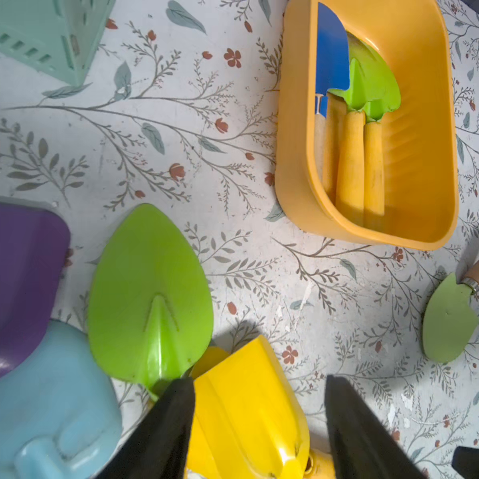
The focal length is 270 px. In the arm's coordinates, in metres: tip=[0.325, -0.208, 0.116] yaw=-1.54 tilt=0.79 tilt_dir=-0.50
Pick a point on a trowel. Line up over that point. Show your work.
Trowel: at (450, 319)
Where the gripper would land: (196, 350)
Offset right in the picture ≈ 0.290 m
Offset up in the picture ≈ 0.005 m
Picture right, in the arm's axes = (cos(yaw), sin(yaw)) = (cos(-1.54), sin(-1.54)) = (0.031, -1.000)
Picture up, in the arm's axes = (-sin(yaw), cos(yaw)) = (1.000, 0.031)
Move = offset right · picture right + offset up · picture up = 0.290 · (0.031, -1.000) + 0.005 · (1.000, 0.031) = (0.014, -0.290) m
New position = tip + move = (0.325, -0.208) + (0.014, -0.290) = (0.339, -0.498) m
Length of the move = √(0.014² + (-0.290)²) = 0.290 m
Lined up before the move (within 0.02 m)? 0.290 ≥ 0.02, so no
